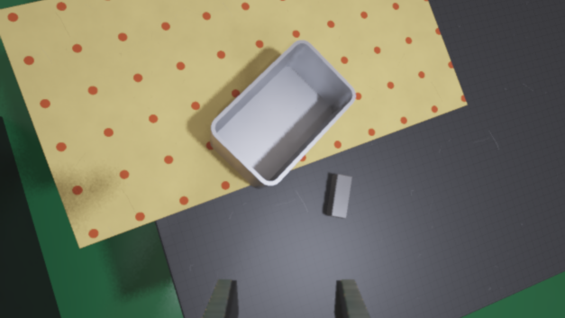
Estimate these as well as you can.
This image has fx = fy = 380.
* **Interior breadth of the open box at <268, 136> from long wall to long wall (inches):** 3
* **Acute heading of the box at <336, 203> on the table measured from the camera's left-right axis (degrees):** 80
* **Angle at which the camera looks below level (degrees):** 76
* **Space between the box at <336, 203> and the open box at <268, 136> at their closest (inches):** 2
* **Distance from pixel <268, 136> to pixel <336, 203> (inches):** 4
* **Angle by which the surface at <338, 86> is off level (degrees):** 90
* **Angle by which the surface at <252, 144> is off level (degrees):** 0
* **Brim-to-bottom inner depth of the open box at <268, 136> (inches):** 3
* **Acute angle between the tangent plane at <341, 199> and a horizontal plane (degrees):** 0
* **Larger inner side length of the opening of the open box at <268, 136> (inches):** 5
